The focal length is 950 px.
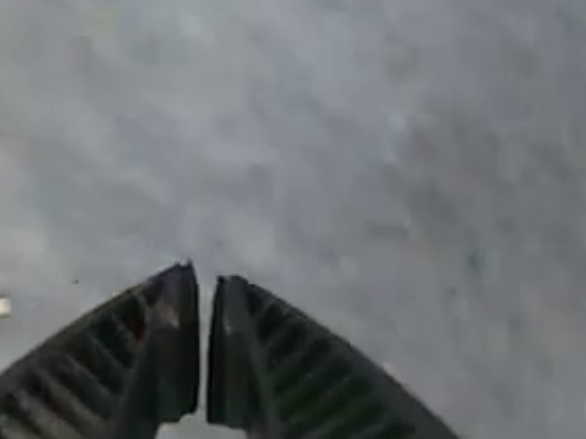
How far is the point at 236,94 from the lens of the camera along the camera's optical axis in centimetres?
24.9

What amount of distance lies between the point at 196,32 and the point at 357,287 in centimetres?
7.9

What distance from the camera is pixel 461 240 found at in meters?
0.26

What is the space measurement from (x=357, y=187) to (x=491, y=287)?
44 mm

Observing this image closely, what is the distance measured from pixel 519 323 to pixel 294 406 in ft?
0.52

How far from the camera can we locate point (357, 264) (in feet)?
0.82

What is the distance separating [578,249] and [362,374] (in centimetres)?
16.0

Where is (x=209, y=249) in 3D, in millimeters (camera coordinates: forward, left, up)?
(246, 21, -8)

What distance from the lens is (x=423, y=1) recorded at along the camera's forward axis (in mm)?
256

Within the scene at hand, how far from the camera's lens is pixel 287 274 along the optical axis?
0.25m

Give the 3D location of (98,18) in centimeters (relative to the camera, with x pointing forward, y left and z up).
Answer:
(24.5, 5.1, 5.2)

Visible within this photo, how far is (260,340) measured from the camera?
0.12m

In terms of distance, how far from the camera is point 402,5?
0.26 m

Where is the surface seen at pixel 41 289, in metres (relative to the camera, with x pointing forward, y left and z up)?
(0.239, 0.063, -0.017)

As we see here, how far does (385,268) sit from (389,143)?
0.03 meters

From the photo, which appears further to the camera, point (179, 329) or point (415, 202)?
point (415, 202)

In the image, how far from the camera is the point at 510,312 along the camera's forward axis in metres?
0.26

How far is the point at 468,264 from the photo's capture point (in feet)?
0.84
